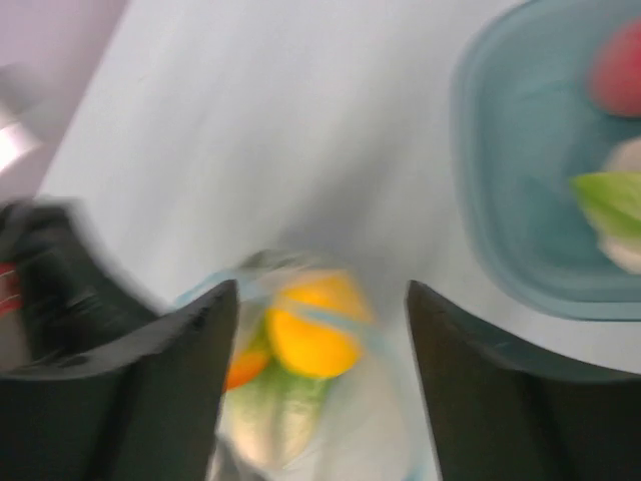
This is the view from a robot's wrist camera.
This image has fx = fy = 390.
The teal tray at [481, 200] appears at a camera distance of 34.5 centimetres.
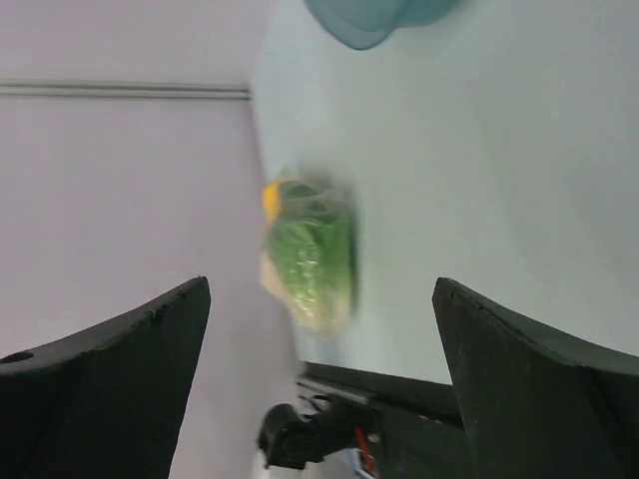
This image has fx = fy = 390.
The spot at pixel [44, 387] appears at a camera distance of 6.2 centimetres.
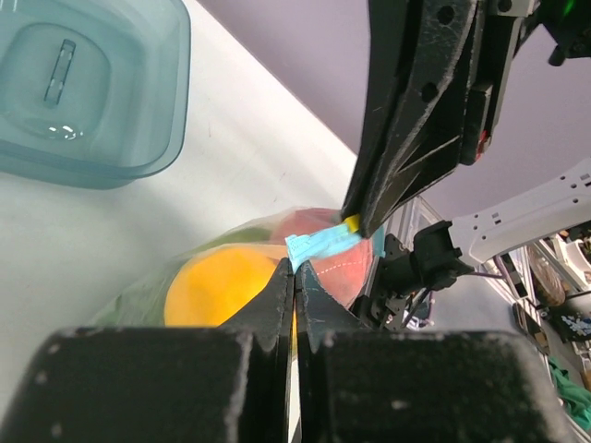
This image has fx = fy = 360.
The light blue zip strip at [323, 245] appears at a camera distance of 18.1 centimetres.
